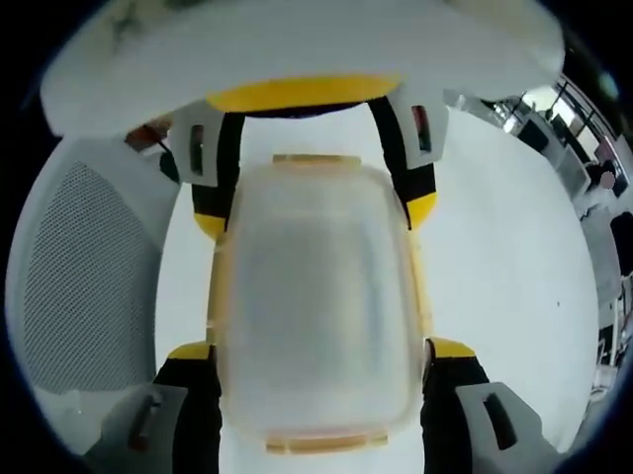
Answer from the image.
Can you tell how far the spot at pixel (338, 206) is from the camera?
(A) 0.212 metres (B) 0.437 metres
A
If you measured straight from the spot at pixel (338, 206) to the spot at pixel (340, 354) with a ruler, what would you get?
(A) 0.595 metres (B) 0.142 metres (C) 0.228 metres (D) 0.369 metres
B
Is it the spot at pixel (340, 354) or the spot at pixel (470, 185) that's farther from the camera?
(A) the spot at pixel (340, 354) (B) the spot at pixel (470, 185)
B
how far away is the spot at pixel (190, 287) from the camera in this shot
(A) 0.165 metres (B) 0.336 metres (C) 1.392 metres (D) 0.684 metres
A
